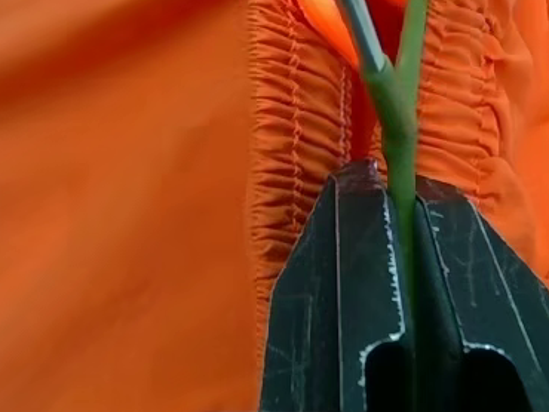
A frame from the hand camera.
Camera distance of pixel (333, 151)? Measure in cm.
=> 10.2 cm
Work out how far pixel (307, 249) is from the camera's viewpoint. Measure in cm.
=> 7.1 cm
Ranking pixel (294, 314) and pixel (477, 18) by distance from the camera, which comes out farther?
=> pixel (477, 18)
how about pixel (396, 243), is it farther than 4 cm from the camera
=> yes
camera to pixel (324, 151) distance pls
Measure in cm.
=> 10.1 cm
